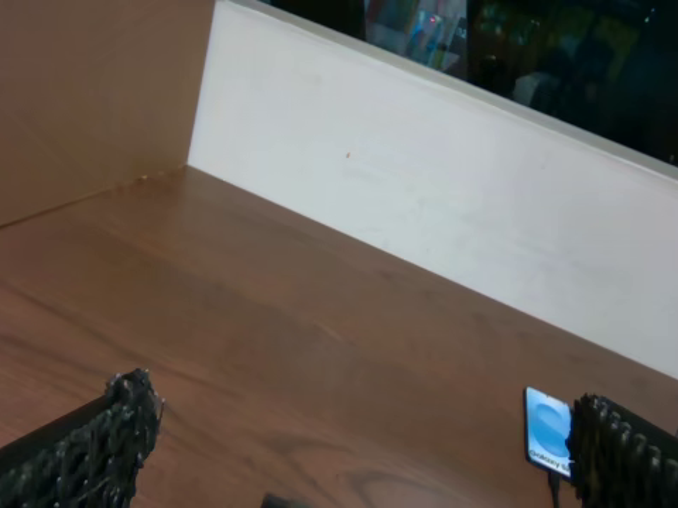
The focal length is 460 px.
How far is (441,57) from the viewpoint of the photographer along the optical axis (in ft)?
2.755

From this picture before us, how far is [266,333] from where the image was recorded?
0.653 meters

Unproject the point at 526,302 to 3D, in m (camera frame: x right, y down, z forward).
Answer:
(0.393, 0.102, 0.944)

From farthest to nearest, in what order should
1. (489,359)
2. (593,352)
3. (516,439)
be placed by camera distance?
(593,352) → (489,359) → (516,439)

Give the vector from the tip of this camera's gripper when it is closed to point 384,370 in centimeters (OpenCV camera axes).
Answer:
(6.3, 13.4, 56.6)

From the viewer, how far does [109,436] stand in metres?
0.088

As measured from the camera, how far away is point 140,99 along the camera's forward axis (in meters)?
0.826

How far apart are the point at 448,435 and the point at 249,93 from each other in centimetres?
74.8

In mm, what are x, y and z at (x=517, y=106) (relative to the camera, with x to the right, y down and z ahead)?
(329, -271, 825)

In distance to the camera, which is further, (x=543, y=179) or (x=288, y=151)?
(x=288, y=151)

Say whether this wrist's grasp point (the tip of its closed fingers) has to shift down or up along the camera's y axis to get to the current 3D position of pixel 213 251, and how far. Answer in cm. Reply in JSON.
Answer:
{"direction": "up", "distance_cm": 3.7}

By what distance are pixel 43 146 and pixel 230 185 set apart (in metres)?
0.405

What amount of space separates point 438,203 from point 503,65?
285 millimetres

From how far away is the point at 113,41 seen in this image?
2.335 feet

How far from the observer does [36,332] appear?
534mm

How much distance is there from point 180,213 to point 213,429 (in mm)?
478

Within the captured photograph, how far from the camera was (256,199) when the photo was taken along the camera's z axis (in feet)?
3.342

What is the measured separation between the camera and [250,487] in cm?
45.2

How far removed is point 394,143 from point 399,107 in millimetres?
68

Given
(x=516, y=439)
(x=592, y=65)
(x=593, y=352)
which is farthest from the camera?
(x=593, y=352)

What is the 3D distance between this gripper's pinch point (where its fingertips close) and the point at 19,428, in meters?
0.471

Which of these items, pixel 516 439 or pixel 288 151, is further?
pixel 288 151

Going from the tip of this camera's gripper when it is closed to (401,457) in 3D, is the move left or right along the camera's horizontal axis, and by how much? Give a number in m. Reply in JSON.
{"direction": "right", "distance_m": 0.070}

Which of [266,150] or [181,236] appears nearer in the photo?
[181,236]

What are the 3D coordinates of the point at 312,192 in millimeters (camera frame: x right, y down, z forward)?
(-55, -132, 994)

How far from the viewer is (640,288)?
867 mm

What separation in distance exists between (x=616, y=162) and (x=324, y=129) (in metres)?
0.555
